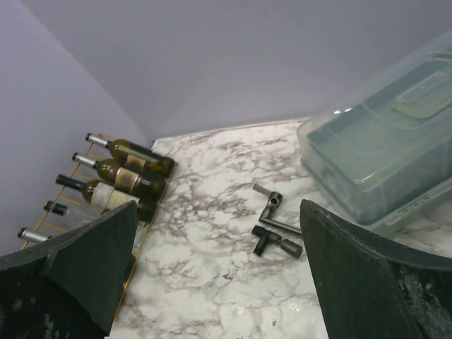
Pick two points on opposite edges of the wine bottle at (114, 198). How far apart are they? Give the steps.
Physical size ≈ 29.4 cm
Endpoints: (57, 179), (155, 212)
Size in pixels = √((155 − 57)² + (212 − 179)²) = 103 px
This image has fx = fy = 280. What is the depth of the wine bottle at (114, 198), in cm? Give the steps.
Depth = focal length × physical size ÷ size in pixels = 280 × 29.4 ÷ 103 = 79.9 cm
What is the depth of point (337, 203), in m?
0.506
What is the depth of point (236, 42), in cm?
72.7
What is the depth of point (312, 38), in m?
0.664
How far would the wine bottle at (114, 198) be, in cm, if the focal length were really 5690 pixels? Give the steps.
Depth = focal length × physical size ÷ size in pixels = 5690 × 29.4 ÷ 103 = 1624.1 cm
